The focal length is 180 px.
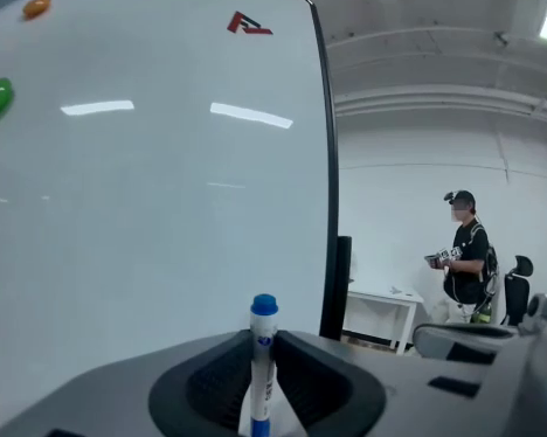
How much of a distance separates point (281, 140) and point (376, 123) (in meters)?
2.741

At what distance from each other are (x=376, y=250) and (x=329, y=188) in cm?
212.2

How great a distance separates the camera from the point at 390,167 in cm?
200.1

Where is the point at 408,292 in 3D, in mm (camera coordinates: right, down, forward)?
(1333, 680, 1398)

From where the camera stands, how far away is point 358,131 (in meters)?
2.301

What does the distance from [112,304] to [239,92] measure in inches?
8.04

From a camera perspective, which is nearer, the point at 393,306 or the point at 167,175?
the point at 167,175

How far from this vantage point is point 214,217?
132 mm

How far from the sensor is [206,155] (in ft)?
0.431

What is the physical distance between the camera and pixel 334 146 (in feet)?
0.804

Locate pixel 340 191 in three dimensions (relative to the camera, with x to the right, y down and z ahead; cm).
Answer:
(90.2, -38.1, 232.4)

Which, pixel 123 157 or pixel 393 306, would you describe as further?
pixel 393 306

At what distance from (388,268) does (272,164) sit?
2232 mm

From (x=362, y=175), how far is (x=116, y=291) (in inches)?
99.68

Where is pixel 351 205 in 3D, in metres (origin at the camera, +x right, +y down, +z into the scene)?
(1.007, -0.189, 2.220)

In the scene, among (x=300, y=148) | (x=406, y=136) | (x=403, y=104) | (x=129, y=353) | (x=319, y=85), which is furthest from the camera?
(x=406, y=136)

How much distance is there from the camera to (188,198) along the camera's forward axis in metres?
0.121

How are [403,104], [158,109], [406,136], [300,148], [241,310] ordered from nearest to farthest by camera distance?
[158,109] < [241,310] < [300,148] < [403,104] < [406,136]

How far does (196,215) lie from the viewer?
0.407ft

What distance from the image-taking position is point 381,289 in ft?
5.145

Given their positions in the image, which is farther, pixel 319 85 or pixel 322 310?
pixel 319 85

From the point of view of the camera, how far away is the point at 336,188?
0.237 metres

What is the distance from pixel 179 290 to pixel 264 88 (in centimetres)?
21.3
